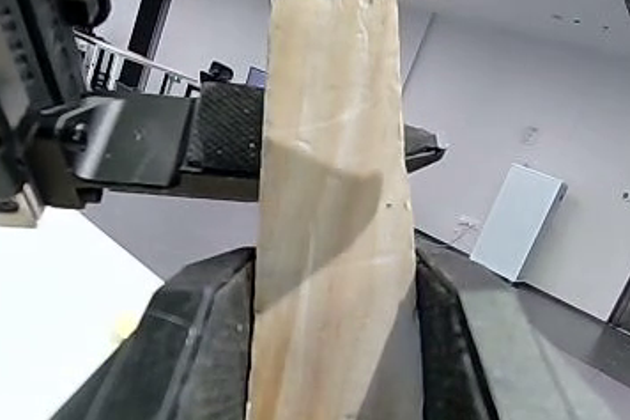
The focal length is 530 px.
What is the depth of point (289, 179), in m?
0.100
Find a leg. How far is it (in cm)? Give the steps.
Position in the image: (333, 128)
Opposite edges: (255, 278), (414, 278)
Size in the image = 414 - 255 = 159 px
True size: about 2.8 cm
Depth = focal length * true size / size in the image = 530 * 2.8 / 159 = 9.3 cm
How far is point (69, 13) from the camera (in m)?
0.134
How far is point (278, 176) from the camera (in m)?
0.100
